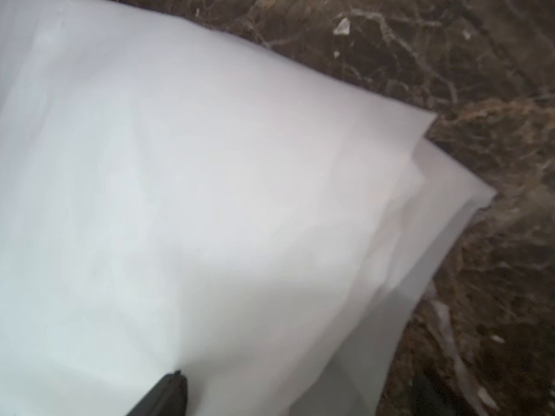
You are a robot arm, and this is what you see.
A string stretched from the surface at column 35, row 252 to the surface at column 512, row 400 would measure 16 cm.
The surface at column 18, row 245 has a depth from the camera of 11 cm.
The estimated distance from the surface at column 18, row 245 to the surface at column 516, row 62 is 18 cm.
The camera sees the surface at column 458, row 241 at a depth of 9 cm.
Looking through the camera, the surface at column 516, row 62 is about 9 cm away.
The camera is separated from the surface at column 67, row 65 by 14 cm.
